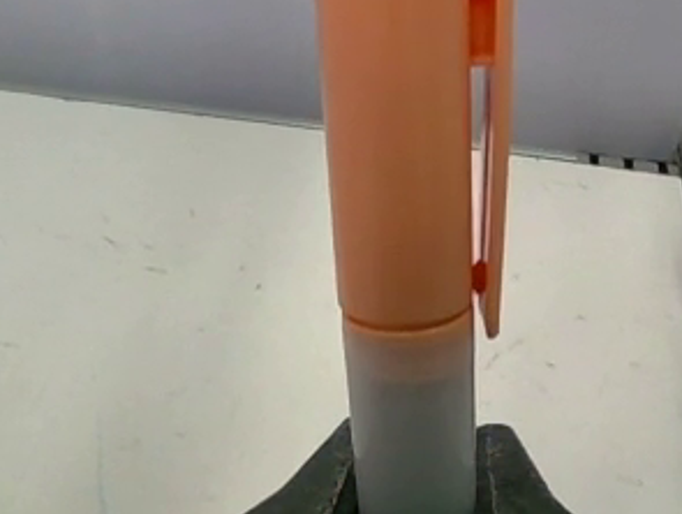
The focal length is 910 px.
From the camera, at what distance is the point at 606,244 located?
65.1 centimetres

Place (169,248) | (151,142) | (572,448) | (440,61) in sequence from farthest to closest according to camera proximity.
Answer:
(151,142) > (169,248) > (572,448) > (440,61)

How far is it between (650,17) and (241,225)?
1.165 ft

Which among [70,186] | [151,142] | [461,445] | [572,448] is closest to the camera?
[461,445]

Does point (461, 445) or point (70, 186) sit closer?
point (461, 445)

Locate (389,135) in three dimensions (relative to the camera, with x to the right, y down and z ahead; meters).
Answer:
(0.005, -0.011, 0.088)

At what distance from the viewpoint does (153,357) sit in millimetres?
560

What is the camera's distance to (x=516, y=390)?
54.2 cm

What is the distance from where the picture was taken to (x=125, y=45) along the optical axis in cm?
80.1

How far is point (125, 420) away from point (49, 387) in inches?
2.05

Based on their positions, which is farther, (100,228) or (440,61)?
(100,228)

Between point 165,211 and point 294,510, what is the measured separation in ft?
1.902

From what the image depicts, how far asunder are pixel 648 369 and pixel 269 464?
0.245 m

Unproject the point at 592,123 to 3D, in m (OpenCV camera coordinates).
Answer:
(0.215, -0.113, 0.765)

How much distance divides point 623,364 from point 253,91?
1.340 ft

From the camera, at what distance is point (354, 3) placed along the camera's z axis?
0.083 meters

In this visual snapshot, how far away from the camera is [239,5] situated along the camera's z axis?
761mm

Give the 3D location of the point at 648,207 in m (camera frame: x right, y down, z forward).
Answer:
(0.239, -0.039, 0.688)

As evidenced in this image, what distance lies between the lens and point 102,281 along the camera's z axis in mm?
611

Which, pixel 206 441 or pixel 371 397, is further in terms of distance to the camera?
pixel 206 441

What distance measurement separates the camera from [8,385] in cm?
54.3

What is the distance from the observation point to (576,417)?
0.526 m
